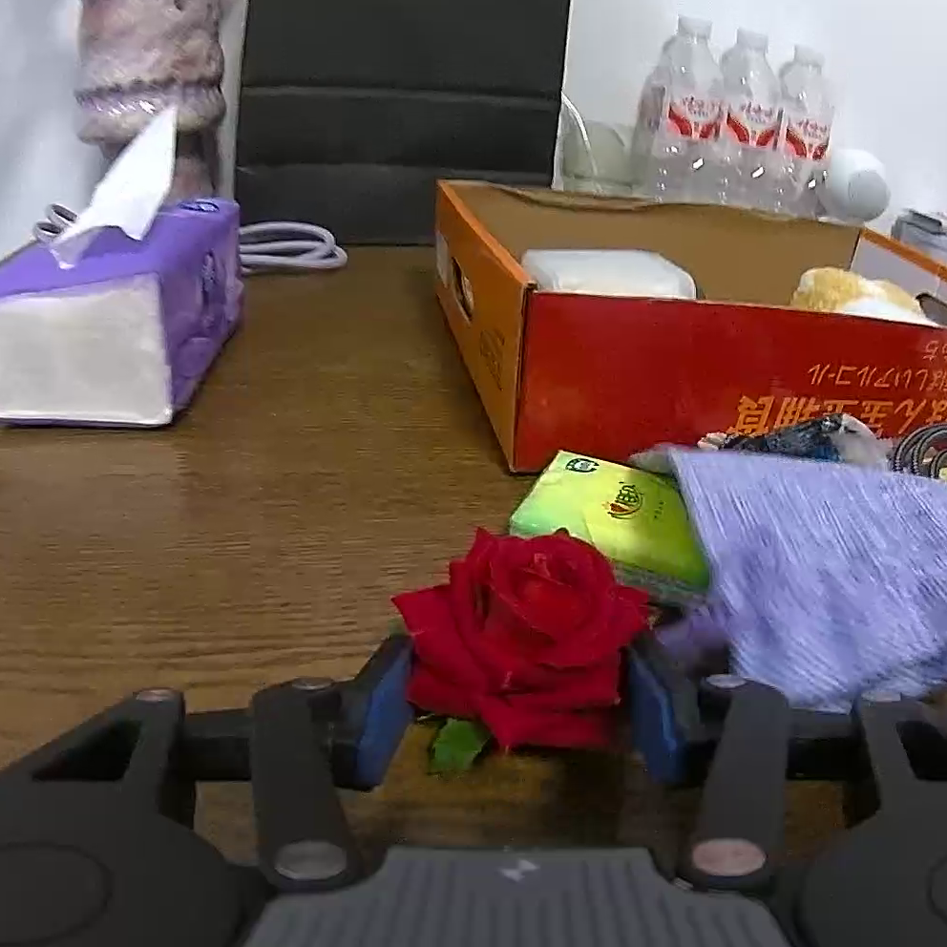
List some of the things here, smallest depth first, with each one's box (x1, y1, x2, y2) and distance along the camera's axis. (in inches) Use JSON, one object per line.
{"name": "green tissue pack", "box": [509, 451, 708, 602], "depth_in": 8.4}
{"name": "crumpled white tissue", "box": [51, 105, 178, 267], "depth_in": 10.4}
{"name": "plastic water bottle", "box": [643, 17, 724, 201], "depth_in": 23.0}
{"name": "plastic water bottle", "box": [714, 29, 780, 206], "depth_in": 23.7}
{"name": "plastic water bottle", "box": [629, 34, 678, 188], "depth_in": 23.8}
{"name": "plastic water bottle", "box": [771, 46, 835, 213], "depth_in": 23.8}

